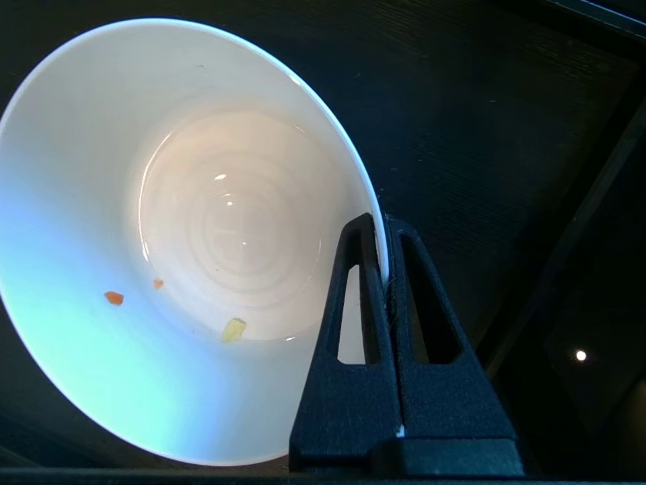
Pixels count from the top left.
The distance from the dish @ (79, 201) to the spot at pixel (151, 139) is 3.2 centimetres.
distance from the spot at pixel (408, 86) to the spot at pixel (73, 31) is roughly 12.6 centimetres
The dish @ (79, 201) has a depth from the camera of 15.2 centimetres.
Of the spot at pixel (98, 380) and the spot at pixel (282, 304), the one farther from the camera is the spot at pixel (282, 304).
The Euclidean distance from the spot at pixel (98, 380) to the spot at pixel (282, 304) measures 6.6 centimetres.
